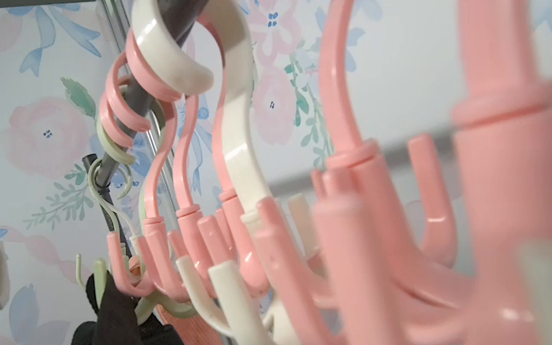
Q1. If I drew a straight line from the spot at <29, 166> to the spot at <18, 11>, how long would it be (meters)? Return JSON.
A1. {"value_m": 0.270}

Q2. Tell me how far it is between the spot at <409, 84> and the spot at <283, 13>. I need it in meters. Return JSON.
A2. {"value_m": 0.171}

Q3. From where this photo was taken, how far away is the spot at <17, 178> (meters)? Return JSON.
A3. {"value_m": 0.600}

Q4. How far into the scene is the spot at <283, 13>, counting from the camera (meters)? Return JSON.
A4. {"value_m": 0.443}

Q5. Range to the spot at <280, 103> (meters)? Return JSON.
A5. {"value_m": 0.480}

